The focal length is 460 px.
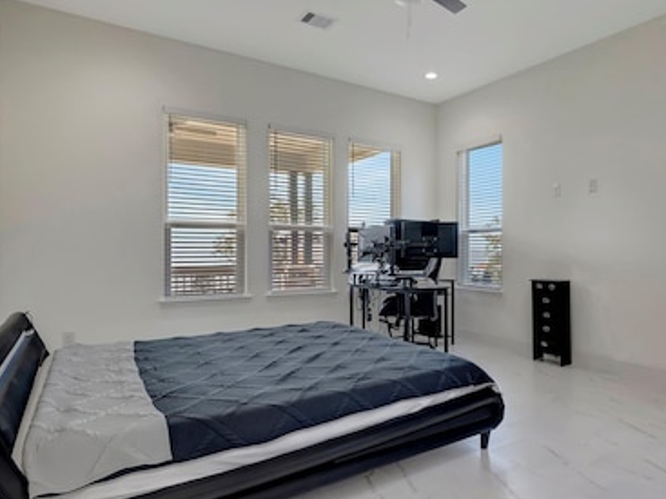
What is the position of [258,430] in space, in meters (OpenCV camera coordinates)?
(-0.28, 0.74, 1.93)

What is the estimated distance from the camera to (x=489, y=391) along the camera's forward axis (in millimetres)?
2488

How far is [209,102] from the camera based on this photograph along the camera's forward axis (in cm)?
488

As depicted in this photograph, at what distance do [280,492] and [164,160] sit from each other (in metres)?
3.58

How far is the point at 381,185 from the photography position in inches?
229

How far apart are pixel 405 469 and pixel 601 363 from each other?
262cm

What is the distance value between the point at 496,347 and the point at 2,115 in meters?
5.06

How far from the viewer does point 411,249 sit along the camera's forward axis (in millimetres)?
4586

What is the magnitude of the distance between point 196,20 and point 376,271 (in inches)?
115

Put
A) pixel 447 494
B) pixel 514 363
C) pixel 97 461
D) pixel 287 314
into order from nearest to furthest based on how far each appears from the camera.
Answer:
pixel 97 461 < pixel 447 494 < pixel 514 363 < pixel 287 314

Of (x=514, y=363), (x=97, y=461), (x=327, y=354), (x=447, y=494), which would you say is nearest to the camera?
(x=97, y=461)

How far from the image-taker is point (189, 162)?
4843 mm

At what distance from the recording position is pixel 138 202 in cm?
464

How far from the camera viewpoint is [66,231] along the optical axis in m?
4.40

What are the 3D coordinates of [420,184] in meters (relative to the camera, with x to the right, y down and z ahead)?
(1.22, -0.88, 6.05)

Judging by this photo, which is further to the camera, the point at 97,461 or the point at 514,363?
the point at 514,363

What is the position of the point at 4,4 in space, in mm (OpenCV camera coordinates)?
(-2519, -1938, 4204)

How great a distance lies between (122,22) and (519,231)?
4311 mm

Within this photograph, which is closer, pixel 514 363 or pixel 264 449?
pixel 264 449

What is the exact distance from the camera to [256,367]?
8.57 feet

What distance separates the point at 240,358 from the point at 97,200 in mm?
2482

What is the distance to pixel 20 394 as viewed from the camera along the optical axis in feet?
6.89

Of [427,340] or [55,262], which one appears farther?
[427,340]
